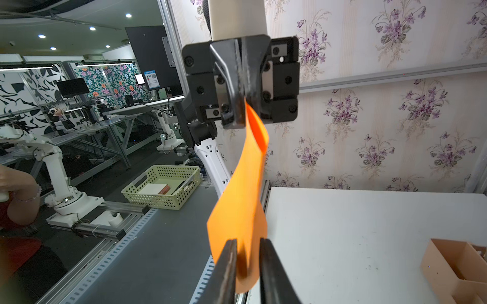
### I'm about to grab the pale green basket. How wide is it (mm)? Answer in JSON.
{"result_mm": 317}

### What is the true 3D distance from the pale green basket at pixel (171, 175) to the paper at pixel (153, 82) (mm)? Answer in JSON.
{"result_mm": 434}

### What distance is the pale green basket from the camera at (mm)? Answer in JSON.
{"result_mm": 913}

